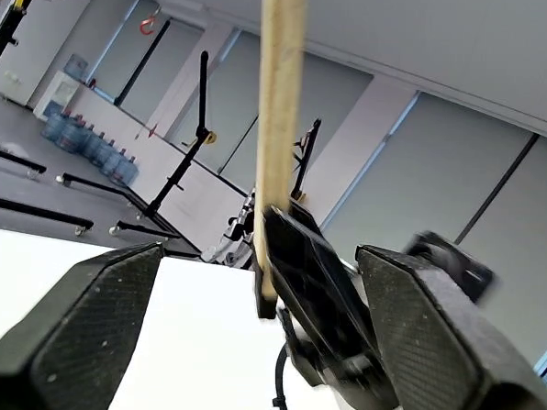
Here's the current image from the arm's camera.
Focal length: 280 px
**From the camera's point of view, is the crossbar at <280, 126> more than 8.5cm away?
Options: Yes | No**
Yes

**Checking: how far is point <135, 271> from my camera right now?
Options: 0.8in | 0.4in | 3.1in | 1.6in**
3.1in

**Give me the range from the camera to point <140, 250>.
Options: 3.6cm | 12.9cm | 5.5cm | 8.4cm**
8.4cm

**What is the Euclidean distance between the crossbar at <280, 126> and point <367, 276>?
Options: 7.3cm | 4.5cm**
7.3cm

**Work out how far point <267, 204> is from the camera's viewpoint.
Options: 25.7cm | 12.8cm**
12.8cm

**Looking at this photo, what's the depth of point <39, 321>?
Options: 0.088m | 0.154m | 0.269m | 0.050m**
0.050m

